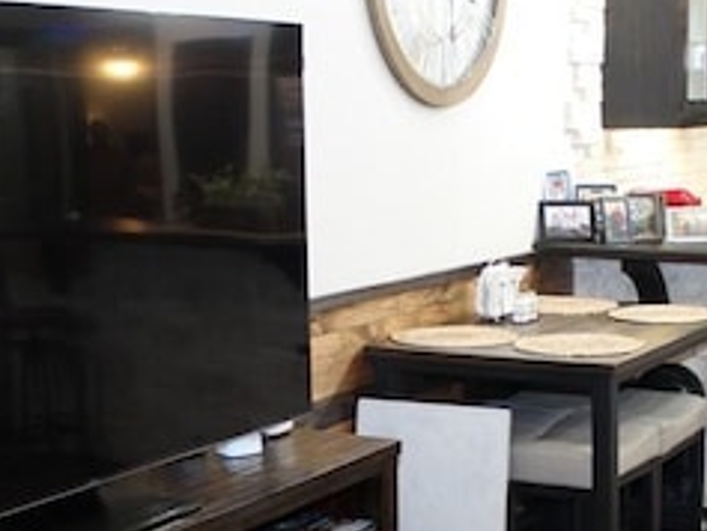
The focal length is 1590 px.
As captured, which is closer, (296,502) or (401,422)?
(296,502)

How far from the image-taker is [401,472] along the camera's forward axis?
4134 mm

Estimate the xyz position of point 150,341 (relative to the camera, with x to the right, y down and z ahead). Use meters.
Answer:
(-0.38, 0.15, 3.10)

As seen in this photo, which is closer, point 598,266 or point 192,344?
point 192,344

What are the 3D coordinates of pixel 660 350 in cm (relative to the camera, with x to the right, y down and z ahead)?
(82, 23, 421)

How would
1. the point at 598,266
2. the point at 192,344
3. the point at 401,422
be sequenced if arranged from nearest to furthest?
the point at 192,344 → the point at 401,422 → the point at 598,266

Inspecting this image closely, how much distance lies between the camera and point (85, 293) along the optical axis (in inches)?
115

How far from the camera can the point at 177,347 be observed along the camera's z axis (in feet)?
10.4

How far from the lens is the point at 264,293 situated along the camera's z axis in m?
3.44

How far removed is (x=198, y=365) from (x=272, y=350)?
10.6 inches

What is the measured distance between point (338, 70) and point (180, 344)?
1.29 meters

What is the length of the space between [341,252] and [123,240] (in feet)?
4.27

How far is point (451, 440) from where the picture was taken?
13.3 ft

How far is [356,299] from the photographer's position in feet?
14.2

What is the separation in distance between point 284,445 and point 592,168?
2.41 m

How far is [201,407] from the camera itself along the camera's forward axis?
3.25 metres

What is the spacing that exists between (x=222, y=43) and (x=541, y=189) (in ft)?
7.29

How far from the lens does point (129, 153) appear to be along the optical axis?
3.04 meters

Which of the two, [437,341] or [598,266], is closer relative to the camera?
[437,341]

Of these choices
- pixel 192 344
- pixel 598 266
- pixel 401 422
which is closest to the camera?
pixel 192 344

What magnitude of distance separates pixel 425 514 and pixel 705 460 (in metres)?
1.40

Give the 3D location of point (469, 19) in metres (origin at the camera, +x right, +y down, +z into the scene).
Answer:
(0.35, -0.74, 4.85)

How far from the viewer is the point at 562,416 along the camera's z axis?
4.41m
